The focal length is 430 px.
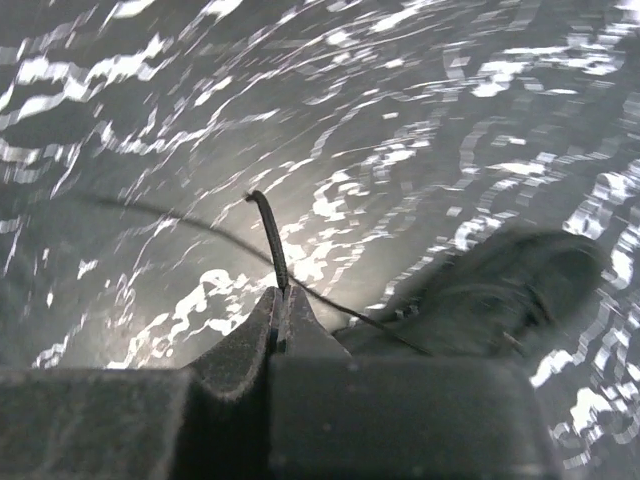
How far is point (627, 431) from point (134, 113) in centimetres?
52.2

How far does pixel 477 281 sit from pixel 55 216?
1.063 feet

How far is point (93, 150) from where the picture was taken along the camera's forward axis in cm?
33.3

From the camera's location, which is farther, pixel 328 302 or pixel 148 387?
pixel 328 302

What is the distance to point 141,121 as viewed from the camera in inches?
13.49

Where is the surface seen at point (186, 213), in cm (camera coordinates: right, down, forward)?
(-10.7, -2.1, 34.4)

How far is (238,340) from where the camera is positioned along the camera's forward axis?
95 mm

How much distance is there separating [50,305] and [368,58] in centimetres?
33.1

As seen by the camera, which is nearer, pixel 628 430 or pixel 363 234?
pixel 363 234

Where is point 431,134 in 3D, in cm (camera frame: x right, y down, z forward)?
(10.0, -9.4, 39.3)

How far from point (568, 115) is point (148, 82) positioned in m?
0.386

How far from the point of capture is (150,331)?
1.088ft

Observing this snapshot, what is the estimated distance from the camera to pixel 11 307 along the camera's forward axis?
0.313 meters

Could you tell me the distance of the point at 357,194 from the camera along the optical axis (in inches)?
14.73

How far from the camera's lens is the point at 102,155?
1.097ft

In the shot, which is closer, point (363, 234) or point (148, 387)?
point (148, 387)

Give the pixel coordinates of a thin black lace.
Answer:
(267, 225)

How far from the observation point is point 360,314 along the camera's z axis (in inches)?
14.41
